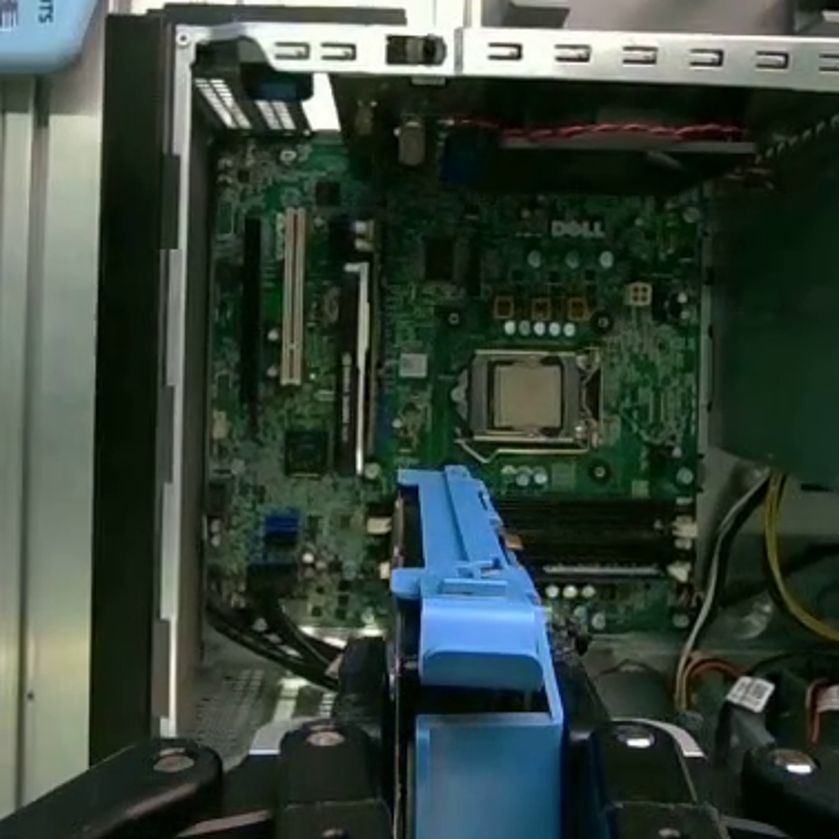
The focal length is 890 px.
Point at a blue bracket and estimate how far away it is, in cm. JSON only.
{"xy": [486, 766], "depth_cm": 12.4}
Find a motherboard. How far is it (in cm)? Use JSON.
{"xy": [412, 319], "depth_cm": 43.9}
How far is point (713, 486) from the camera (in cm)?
45.1
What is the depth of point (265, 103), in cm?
37.5
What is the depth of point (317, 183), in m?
0.44
